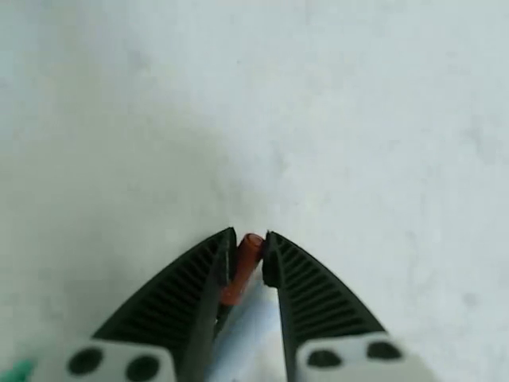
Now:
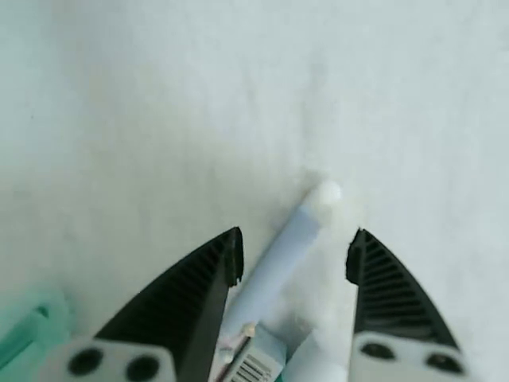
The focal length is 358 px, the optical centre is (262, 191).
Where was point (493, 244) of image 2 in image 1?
[457, 312]
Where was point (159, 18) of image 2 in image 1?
[121, 90]
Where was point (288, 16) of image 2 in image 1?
[256, 91]
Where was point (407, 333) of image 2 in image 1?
on the gripper
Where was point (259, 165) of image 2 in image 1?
hidden
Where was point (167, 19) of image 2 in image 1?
[130, 91]
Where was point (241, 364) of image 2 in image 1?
out of view
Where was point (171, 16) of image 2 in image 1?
[134, 88]
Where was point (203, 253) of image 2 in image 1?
on the gripper
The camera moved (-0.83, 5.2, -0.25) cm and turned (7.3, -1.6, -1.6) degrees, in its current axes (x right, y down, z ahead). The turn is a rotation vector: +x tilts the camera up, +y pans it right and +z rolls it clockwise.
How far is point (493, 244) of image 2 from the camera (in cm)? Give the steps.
Match in image 1: (457, 312)
Lens distortion: small
Without the rotation = (457, 312) rotated by (-7.3, 1.6, 1.6) degrees = (477, 374)
Disparity in y = 374 - 244 = 130 px
Pixels from centre = 374 - 191 = 183 px
Depth = (focal length * move down - pixels from centre * move ahead) / disparity = (358 * 5.2 - 183 * (-0.25)) / 130 = (1861.6 - (-45.75)) / 130 = 1907.35 / 130 = 14.7 cm
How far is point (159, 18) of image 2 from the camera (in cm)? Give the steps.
Match in image 1: (121, 90)
Lens distortion: small
Without the rotation = (121, 90) rotated by (-7.3, 1.6, 1.6) degrees = (138, 135)
Disparity in y = 135 - 18 = 117 px
Pixels from centre = 135 - 191 = -56 px
Depth = (focal length * move down - pixels from centre * move ahead) / disparity = (358 * 5.2 - (-56) * (-0.25)) / 117 = (1861.6 - 14) / 117 = 1847.6 / 117 = 15.8 cm
